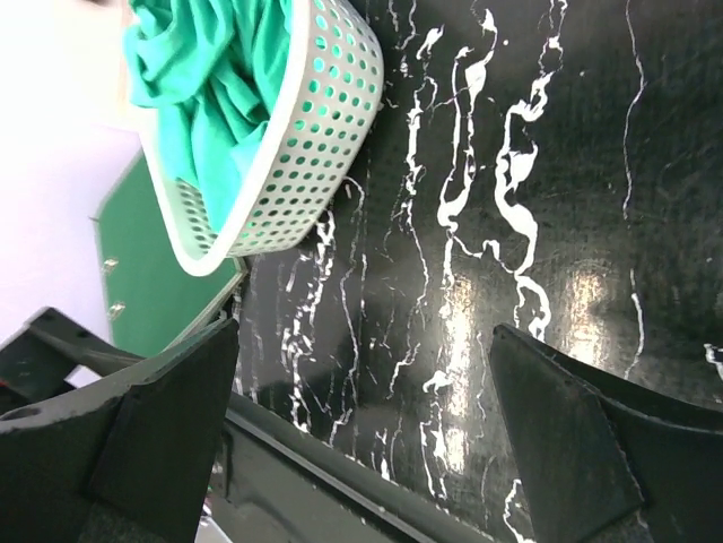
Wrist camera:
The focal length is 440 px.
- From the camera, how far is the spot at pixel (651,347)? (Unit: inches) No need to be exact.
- 7 inches from the camera.
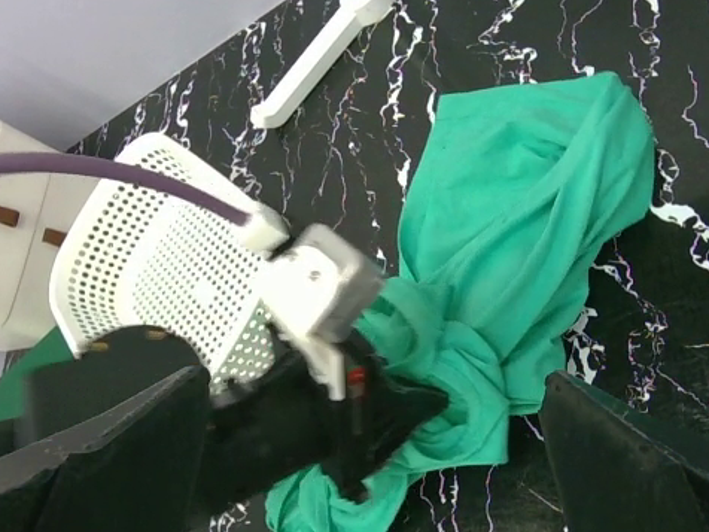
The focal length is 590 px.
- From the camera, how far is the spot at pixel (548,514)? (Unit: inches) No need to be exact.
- 14 inches from the camera.
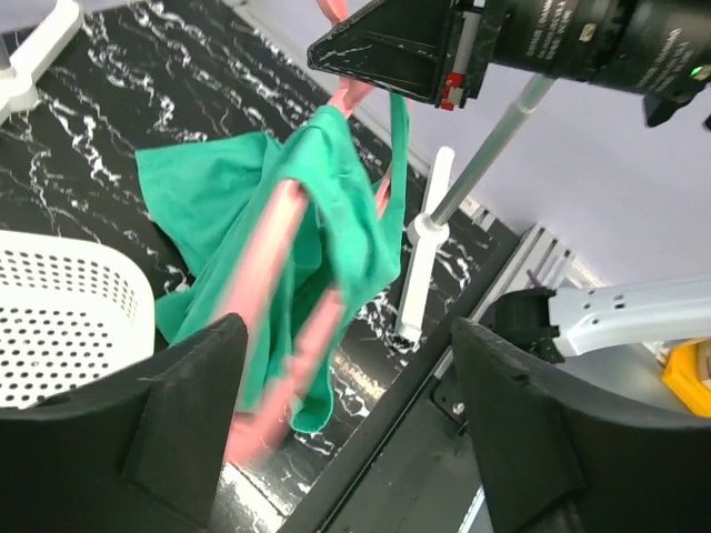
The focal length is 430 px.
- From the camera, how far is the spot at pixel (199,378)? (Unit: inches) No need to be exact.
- 4 inches from the camera.
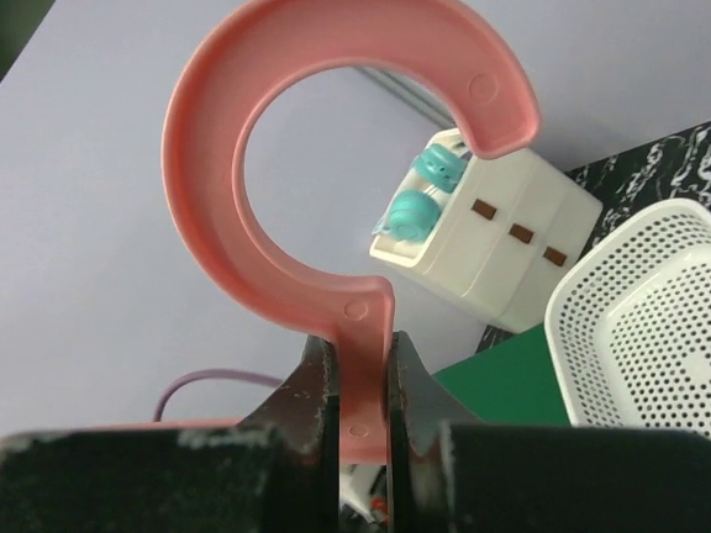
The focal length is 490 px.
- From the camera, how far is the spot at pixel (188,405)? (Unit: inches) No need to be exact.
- 32 inches from the camera.
